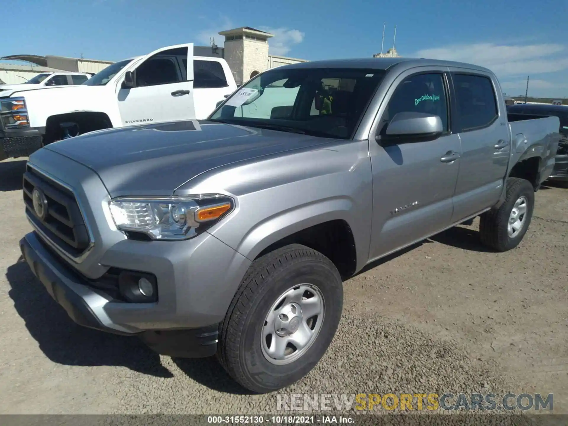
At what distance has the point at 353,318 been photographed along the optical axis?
3.28 meters

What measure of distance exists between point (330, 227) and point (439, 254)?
240cm

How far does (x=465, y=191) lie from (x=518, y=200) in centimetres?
136

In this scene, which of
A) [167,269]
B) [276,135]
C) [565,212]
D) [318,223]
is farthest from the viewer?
[565,212]

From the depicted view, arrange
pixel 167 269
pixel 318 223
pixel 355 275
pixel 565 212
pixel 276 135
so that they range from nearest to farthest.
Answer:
1. pixel 167 269
2. pixel 318 223
3. pixel 276 135
4. pixel 355 275
5. pixel 565 212

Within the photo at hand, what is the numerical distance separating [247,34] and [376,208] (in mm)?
33254

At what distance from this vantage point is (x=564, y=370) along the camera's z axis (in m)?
2.76

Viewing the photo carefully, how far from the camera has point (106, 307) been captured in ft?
6.60

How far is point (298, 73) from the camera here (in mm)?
3590

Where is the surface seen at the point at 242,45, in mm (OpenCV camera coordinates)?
(-3211, -12831, 32500)

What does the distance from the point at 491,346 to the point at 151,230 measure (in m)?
2.47

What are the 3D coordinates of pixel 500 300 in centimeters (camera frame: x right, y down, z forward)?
(187, 75, 365)

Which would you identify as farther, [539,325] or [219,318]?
[539,325]

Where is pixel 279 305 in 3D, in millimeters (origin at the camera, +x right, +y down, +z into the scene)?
(-26, 515, 2369)

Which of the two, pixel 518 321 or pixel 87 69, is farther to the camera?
pixel 87 69

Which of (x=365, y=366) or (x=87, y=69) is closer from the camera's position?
(x=365, y=366)

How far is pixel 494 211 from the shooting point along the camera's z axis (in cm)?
441

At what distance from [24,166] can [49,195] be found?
6960mm

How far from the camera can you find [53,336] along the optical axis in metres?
2.90

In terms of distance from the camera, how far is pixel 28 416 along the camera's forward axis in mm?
2238

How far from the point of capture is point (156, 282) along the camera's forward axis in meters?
1.93

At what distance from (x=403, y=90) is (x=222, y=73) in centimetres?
538

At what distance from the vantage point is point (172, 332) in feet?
6.84
